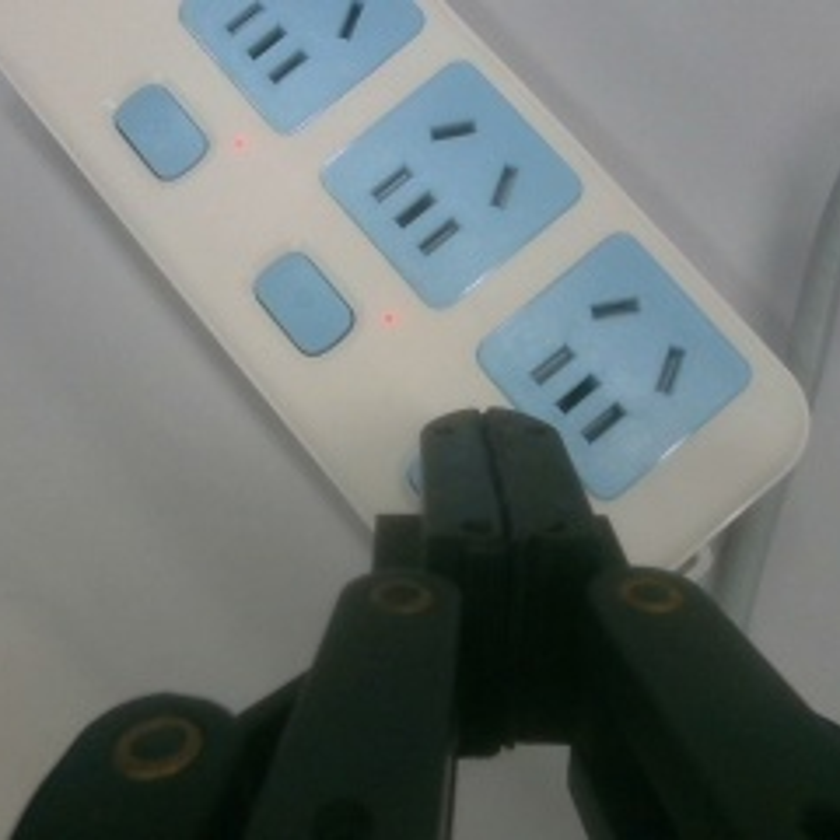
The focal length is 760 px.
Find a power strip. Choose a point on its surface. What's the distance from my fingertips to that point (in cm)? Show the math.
Where the fingertips would meet: at (475, 464), depth ~ 11.2 cm
Power strip: at (393, 236), depth ~ 13.2 cm
Forward = object depth - fingertip depth = 13.2 - 11.2 = 2.0 cm
Right of the fingertips ~ -1.3 cm
Down from the fingertips ~ -3.8 cm
Straight-line distance = sqrt(forward**2 + right**2 + down**2) = sqrt(2.0**2 + (-1.3)**2 + (-3.8)**2) = 4.5 cm
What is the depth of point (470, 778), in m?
0.149
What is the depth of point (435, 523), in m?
0.082
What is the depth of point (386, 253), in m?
0.132
